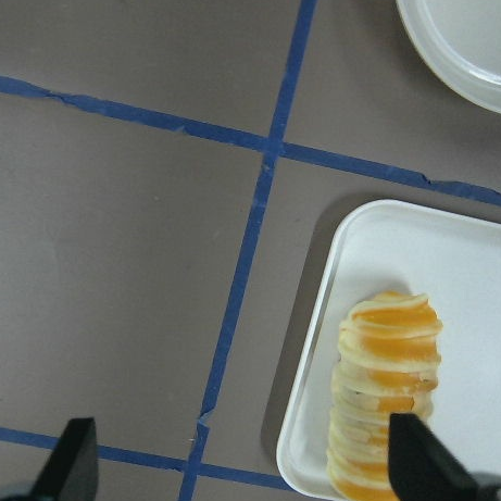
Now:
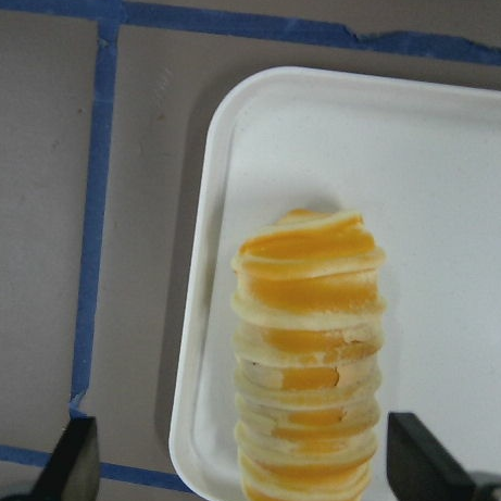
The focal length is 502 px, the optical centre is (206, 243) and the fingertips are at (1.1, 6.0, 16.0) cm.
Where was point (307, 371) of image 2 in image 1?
[396, 398]
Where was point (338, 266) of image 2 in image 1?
[421, 331]
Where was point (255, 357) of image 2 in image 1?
[360, 388]
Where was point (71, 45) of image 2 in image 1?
[242, 166]
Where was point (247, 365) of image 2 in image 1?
[350, 394]
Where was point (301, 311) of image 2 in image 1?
[397, 359]
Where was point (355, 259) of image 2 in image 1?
[430, 327]
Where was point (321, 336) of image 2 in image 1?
[407, 376]
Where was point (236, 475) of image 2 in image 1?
[319, 474]
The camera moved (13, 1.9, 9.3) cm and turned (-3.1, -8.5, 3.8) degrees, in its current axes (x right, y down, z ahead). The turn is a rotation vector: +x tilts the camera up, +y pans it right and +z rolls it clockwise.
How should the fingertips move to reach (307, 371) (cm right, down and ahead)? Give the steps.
Match in image 1: (396, 398)
Lens distortion: small
Corrected for the turn = (396, 398) rotated by (3.1, 8.5, -3.8) degrees = (493, 363)
Disparity in x = 493 - 307 = 186 px
Pixels from centre = 493 - 206 = 287 px
Depth = (focal length × move right - pixels from centre × move ahead) / disparity = (502 × 13 - 287 × 9.3) / 186 = (6526 - 2669.1) / 186 = 3856.9 / 186 = 20.7 cm
Right of the camera = (x - centre x) × depth / focal length = (307 - 206) × 20.7 / 502 = 4.2 cm
Down from the camera = (y - centre y) × depth / focal length = (371 - 243) × 20.7 / 502 = 5.3 cm
From the fingertips = (right, down, depth) - fingertips = (4.2, 5.3, 20.7) - (1.1, 6.0, 16.0) = (3.1, -0.7, 4.7) cm
Is that point where the fingertips would close? no
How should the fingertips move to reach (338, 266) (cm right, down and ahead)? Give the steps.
Match in image 1: (421, 331)
Lens distortion: small
Corrected for the turn = (421, 331) rotated by (3.1, 8.5, -3.8) degrees = (519, 291)
Disparity in x = 519 - 338 = 181 px
Pixels from centre = 519 - 206 = 313 px
Depth = (focal length × move right - pixels from centre × move ahead) / disparity = (502 × 13 - 313 × 9.3) / 181 = (6526 - 2910.9) / 181 = 3615.1 / 181 = 20.0 cm
Right of the camera = (x - centre x) × depth / focal length = (338 - 206) × 20.0 / 502 = 5.3 cm
Down from the camera = (y - centre y) × depth / focal length = (266 - 243) × 20.0 / 502 = 0.9 cm
From the fingertips = (right, down, depth) - fingertips = (5.3, 0.9, 20.0) - (1.1, 6.0, 16.0) = (4.2, -5.1, 4.0) cm
Is that point where the fingertips would close? no
